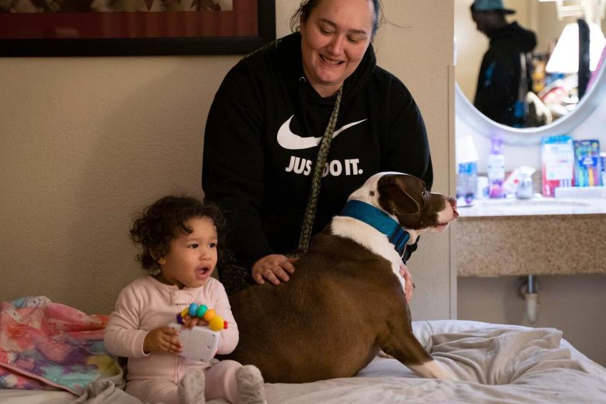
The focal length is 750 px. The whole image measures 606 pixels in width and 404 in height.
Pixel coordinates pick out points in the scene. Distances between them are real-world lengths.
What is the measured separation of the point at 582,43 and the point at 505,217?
106 centimetres

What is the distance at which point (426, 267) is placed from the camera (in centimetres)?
282

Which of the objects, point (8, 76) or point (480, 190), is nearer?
point (8, 76)

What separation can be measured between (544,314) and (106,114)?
2.05 m

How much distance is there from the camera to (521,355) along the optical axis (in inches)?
76.8

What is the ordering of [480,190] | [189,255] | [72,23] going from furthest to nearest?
[480,190] → [72,23] → [189,255]

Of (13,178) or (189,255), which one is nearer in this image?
(189,255)

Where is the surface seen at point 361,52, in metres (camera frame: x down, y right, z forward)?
(-0.45, 0.17, 2.24)

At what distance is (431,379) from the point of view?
1.80 meters

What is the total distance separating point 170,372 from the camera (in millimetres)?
1724

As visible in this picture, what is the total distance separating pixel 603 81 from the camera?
3.39 m

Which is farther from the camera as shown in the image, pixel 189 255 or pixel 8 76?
pixel 8 76

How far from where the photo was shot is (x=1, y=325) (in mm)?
2027

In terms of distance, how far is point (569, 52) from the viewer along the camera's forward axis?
3.36 metres

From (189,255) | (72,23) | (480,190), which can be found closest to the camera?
(189,255)

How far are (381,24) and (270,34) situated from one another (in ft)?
1.31

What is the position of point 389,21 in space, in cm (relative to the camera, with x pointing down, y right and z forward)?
(-67, 32, 276)

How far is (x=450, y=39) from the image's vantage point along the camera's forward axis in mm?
2753

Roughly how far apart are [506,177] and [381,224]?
157 centimetres

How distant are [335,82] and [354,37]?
0.16m

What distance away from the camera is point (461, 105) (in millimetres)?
3363

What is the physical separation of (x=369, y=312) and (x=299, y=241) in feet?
1.69

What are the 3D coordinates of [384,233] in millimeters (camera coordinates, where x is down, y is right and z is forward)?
(86, 218, 2004)
